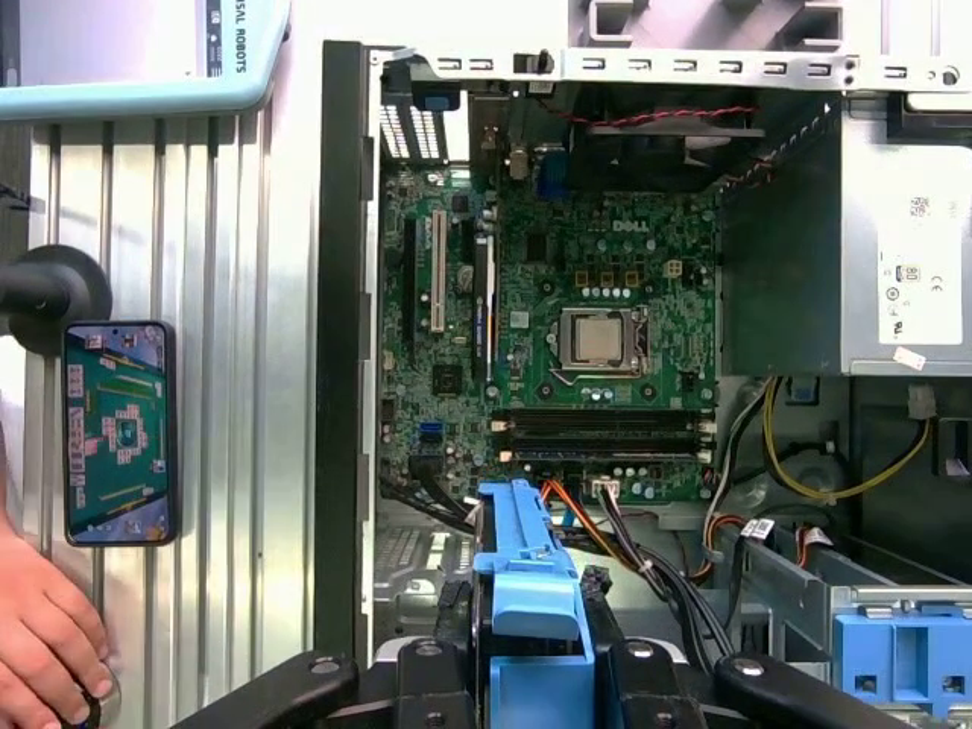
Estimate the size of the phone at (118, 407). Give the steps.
True size ≈ 16.3 cm
Opposite edges: (117, 323), (122, 544)
Size in the image = √((122 − 117)² + (544 − 323)²) = 221 px
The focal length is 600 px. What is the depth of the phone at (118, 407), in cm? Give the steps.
Distance = focal length × true size / size in the image = 600 × 16.3 / 221 = 44.3 cm
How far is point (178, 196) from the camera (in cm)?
45.0
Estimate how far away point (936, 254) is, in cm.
30.0
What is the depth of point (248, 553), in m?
0.449
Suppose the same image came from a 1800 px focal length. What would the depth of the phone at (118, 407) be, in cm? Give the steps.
Distance = focal length × true size / size in the image = 1800 × 16.3 / 221 = 132.8 cm
